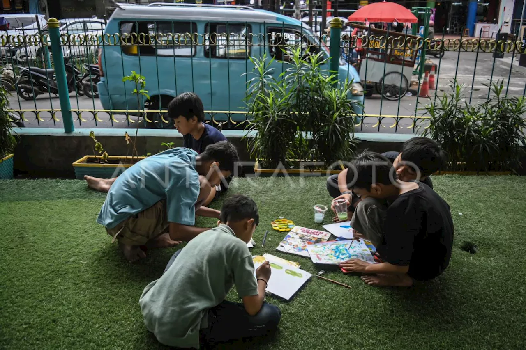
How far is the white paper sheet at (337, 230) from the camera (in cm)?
322.1
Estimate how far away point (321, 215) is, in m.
3.365
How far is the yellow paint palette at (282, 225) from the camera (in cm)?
330.1
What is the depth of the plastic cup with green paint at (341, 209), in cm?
328.9
